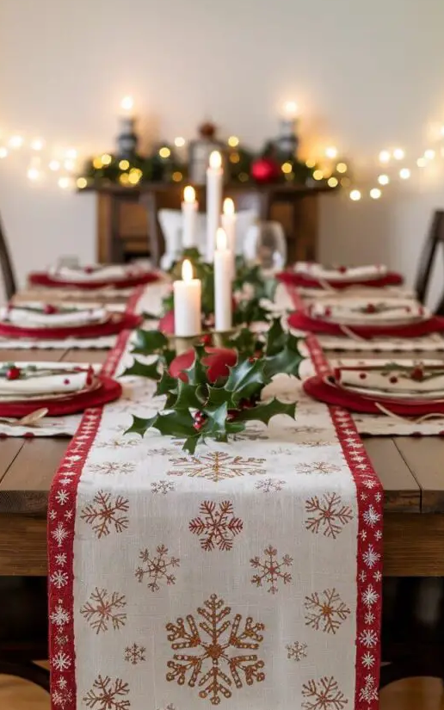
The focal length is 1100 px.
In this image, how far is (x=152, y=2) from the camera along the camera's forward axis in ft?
14.2

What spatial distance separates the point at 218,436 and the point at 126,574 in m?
0.23

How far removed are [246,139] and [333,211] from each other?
18.4 inches

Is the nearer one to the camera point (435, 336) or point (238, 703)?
point (238, 703)

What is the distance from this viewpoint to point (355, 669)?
1.34 m

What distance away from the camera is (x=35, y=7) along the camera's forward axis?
170 inches

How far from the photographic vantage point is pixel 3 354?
2.15 metres

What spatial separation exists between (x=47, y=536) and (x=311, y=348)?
0.98 metres

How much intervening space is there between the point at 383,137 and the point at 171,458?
130 inches

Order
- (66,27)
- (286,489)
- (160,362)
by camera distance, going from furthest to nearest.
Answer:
(66,27) > (160,362) > (286,489)

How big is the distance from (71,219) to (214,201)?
242 centimetres

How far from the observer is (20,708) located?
85.3 inches

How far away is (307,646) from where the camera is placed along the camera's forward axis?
1.33 m

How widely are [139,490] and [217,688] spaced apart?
26 centimetres

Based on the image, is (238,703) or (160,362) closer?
(238,703)

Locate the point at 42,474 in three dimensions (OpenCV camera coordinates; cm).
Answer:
(-22, 15, 135)

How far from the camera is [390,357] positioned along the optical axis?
7.00 feet

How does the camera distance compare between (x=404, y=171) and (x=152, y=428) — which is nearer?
(x=152, y=428)

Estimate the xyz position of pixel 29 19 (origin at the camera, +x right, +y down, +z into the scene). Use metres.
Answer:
(-0.76, -1.32, 4.33)

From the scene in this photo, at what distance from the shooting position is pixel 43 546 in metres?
1.35

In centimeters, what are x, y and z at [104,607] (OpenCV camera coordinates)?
(-14, 30, 132)

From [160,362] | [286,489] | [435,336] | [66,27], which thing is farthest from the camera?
[66,27]

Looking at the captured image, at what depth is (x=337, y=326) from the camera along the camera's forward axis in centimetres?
235
